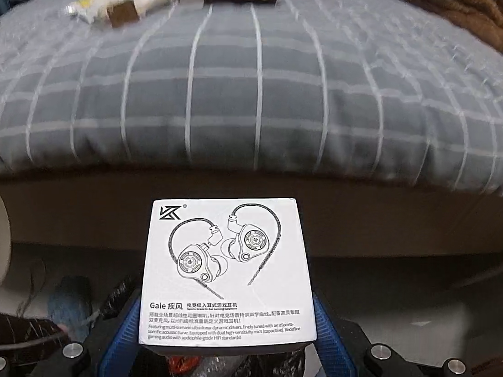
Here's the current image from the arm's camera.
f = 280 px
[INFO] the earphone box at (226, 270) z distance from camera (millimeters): 115
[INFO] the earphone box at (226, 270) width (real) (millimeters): 69
